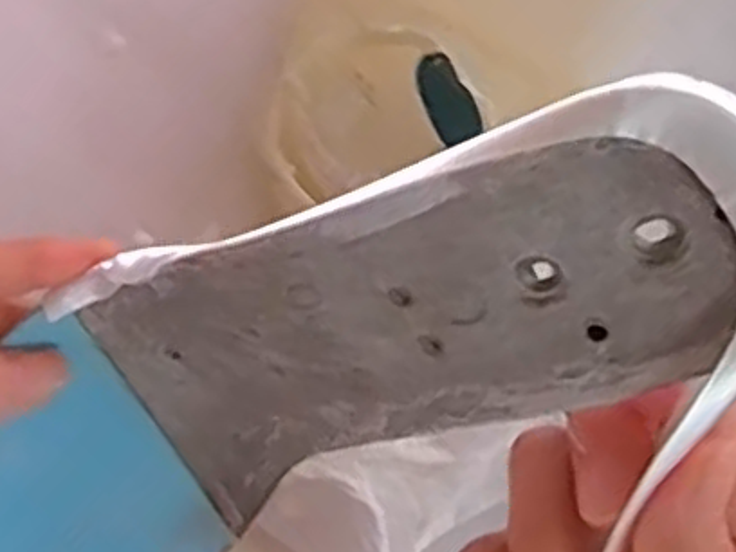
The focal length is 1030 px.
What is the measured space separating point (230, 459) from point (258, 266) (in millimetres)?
83

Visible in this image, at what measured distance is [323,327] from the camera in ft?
0.724

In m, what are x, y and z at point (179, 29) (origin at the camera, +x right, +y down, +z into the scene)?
(-0.067, -0.088, 0.360)

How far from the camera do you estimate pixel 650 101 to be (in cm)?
16.8

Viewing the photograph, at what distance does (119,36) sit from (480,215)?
0.702 ft

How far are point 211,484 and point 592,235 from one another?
146 mm

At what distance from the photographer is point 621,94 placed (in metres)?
0.169

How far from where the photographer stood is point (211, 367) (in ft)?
0.872

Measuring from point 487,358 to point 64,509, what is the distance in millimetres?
142

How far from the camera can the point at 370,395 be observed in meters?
0.225

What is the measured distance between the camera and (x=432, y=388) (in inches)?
8.45

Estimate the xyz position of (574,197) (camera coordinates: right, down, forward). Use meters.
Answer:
(0.035, -0.014, 0.181)

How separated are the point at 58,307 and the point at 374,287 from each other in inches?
3.95

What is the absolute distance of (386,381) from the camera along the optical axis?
220 mm

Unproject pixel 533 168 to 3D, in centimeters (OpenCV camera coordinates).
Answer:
(2.8, -1.8, 18.0)

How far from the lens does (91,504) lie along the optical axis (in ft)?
0.934

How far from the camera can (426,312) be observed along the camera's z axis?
0.206 metres
